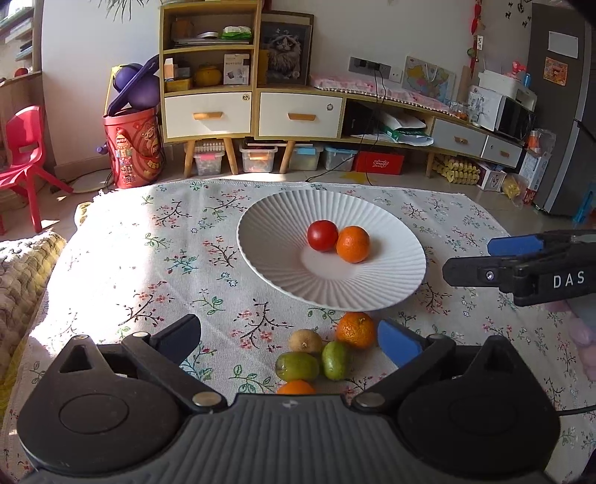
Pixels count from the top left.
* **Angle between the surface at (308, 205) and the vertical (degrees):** 63
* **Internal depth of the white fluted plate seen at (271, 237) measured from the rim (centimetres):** 3.6
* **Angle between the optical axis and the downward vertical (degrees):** 53
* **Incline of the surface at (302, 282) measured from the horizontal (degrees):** 28
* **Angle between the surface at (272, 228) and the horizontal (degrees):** 28
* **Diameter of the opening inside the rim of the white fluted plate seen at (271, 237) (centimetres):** 19.6
